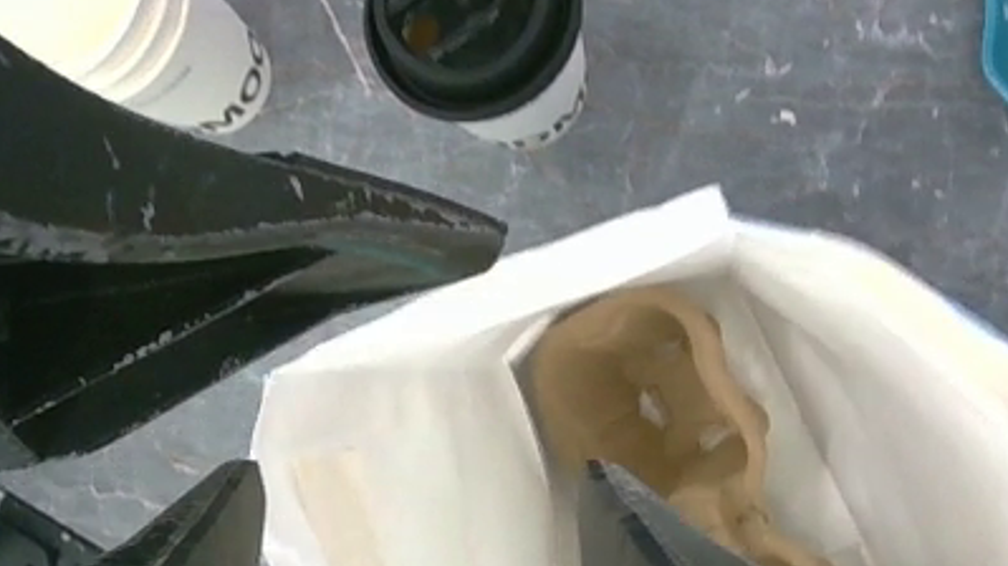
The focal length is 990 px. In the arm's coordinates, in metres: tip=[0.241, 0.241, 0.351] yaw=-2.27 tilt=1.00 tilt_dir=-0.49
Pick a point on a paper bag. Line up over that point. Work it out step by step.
Paper bag: at (468, 531)
Where the gripper would land: (646, 454)
Offset right in the image ≈ -0.048 m
Offset up in the image ≈ -0.026 m
Image right, in the arm's axes = (cos(yaw), sin(yaw)) = (cos(-2.27), sin(-2.27)) = (-0.644, -0.765)
Image up, in the arm's axes = (-sin(yaw), cos(yaw)) = (0.765, -0.644)
Move = offset right * image right + offset up * image up = -0.048 * (-0.644, -0.765) + (-0.026) * (0.765, -0.644) = (0.011, 0.053) m
New position = tip + move = (0.241, 0.241) + (0.011, 0.053) = (0.252, 0.294) m
Length of the move = sqrt(0.011^2 + 0.053^2) = 0.054 m
Already lined up (within 0.02 m)? 0.054 >= 0.02, so no
